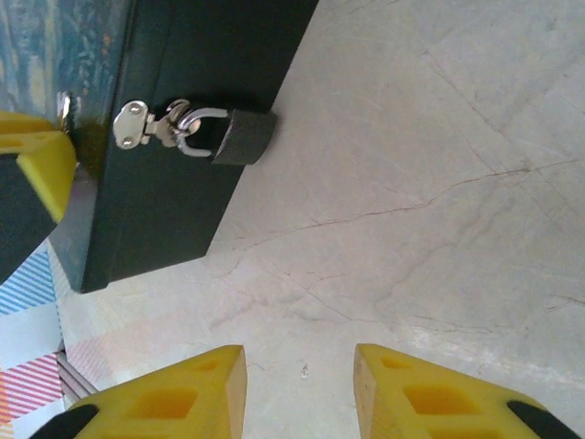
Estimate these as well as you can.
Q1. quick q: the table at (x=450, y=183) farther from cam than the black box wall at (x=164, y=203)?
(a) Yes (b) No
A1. b

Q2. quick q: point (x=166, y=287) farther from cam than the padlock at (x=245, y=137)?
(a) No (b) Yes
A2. b

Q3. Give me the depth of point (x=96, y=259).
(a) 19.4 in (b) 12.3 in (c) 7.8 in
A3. c

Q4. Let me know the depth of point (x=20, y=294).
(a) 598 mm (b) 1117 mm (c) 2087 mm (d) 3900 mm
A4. a

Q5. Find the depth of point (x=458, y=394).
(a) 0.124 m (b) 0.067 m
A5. b

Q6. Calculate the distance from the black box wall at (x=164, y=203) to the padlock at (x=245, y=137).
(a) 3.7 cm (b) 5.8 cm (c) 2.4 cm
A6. b

